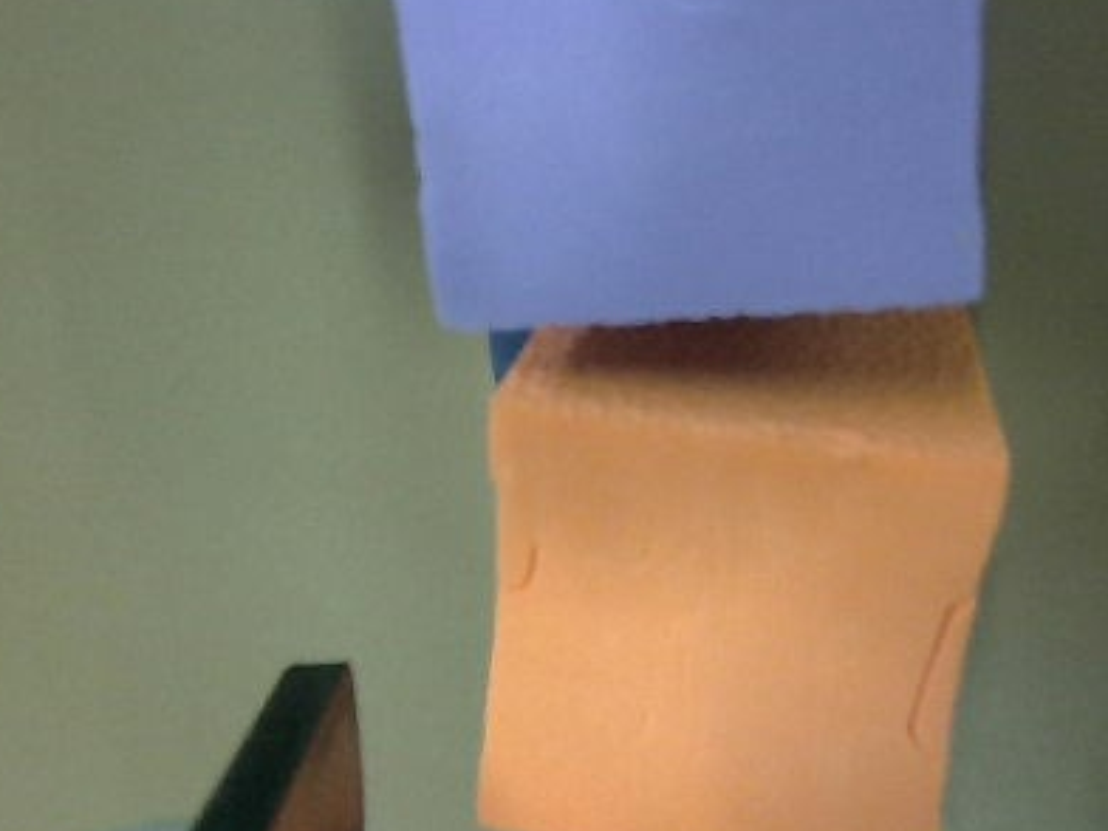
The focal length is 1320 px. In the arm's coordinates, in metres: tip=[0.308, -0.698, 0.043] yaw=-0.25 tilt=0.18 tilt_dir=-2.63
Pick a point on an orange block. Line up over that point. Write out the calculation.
Orange block: pixel (739, 597)
Going straight down, the gripper lands at: (754, 680)
Gap right in the picture ~ -0.002 m
Gap up in the picture ~ 0.012 m
Picture right, in the arm's axes = (cos(yaw), sin(yaw)) = (cos(-0.25), sin(-0.25)) = (0.969, -0.247)
Picture up, in the arm's axes = (-sin(yaw), cos(yaw)) = (0.247, 0.969)
Move = gap right * picture right + gap up * picture up = -0.002 * (0.969, -0.247) + 0.012 * (0.247, 0.969) = (0.001, 0.012) m
New position = tip + move = (0.308, -0.698) + (0.001, 0.012) = (0.309, -0.686) m
Distance to move = sqrt(0.001**2 + 0.012**2) = 0.012 m
Lined up before moving (within 0.02 m)? 0.012 < 0.02, so yes
